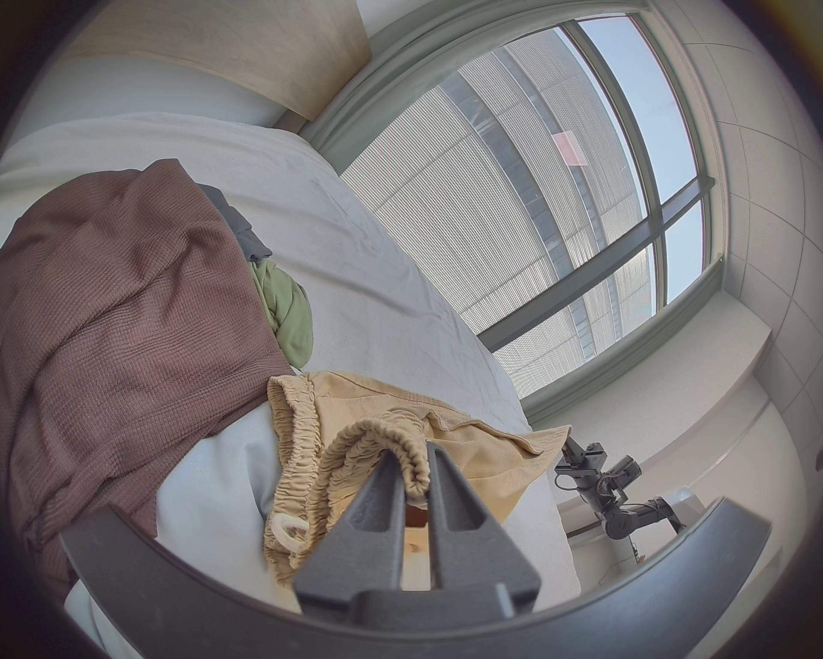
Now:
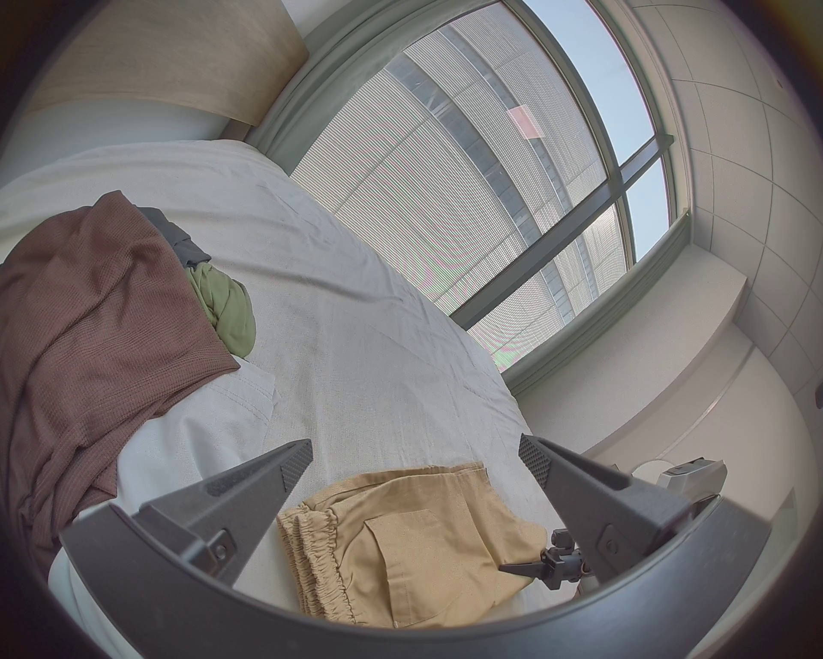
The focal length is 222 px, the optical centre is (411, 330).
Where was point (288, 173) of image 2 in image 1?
[339, 172]
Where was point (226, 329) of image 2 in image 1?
[286, 337]
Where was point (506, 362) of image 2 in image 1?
[520, 389]
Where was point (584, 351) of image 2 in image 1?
[604, 388]
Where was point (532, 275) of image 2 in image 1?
[561, 306]
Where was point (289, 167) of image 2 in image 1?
[340, 167]
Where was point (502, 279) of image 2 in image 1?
[534, 306]
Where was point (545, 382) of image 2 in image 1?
[561, 415]
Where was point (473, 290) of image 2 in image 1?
[504, 314]
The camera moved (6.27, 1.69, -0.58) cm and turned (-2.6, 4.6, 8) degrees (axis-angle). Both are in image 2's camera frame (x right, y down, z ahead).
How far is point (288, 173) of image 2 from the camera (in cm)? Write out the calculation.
In image 1: (339, 172)
Lens distortion: too large to triangulate
Estimated depth: about 79.1 cm
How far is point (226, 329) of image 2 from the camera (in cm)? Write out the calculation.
In image 1: (286, 337)
Lens distortion: too large to triangulate
Estimated depth: about 19.4 cm
